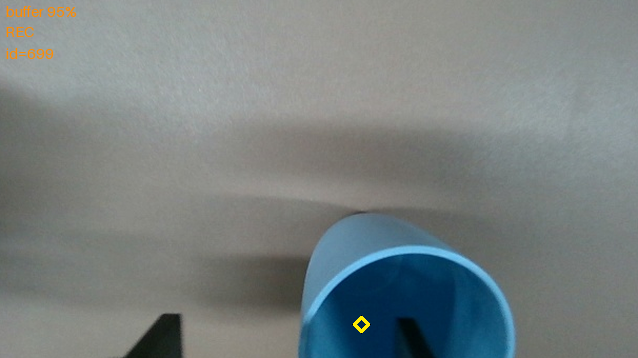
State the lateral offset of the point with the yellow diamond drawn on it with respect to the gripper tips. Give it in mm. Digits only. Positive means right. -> 37
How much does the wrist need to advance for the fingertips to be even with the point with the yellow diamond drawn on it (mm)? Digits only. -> 63
